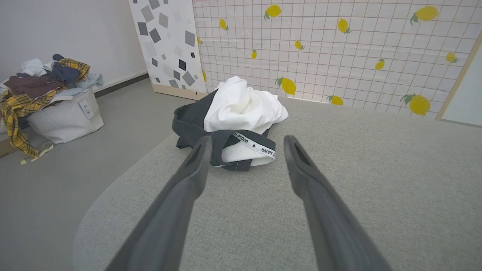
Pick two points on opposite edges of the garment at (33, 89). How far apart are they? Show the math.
Real span: about 10.4 cm
Edges: (33, 76), (34, 98)
Span in the image = sqrt((34 - 33)^2 + (98 - 76)^2) = 22 px
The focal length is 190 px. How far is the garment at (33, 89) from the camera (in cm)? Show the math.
Distance = focal length * real span / span in the image = 190 * 10.4 / 22 = 89.8 cm
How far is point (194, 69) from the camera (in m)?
1.247
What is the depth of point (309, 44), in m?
0.879
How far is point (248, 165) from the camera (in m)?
0.289
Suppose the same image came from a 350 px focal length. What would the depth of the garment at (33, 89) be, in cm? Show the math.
Distance = focal length * real span / span in the image = 350 * 10.4 / 22 = 165.5 cm
